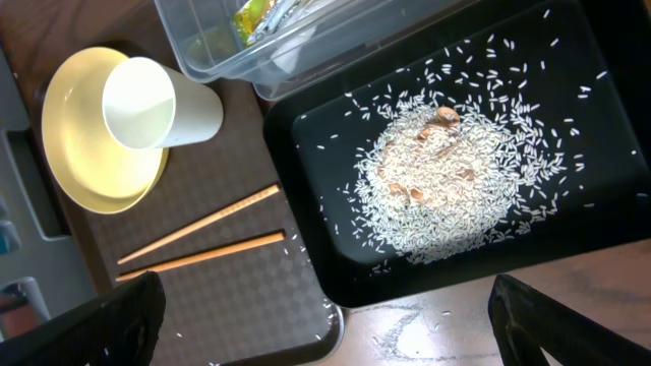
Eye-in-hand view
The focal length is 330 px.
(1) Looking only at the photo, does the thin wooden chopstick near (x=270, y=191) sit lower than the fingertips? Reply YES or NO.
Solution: NO.
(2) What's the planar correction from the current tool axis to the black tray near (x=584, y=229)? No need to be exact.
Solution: Go 20 centimetres to the right and 6 centimetres down.
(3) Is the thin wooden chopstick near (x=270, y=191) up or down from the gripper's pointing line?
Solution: Shift down.
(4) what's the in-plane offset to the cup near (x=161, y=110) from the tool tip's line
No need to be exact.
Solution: Left: 15 centimetres and up: 1 centimetre.
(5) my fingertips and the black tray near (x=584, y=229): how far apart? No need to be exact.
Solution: 25 centimetres.
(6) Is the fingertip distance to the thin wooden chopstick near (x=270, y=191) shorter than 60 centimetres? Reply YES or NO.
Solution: YES.
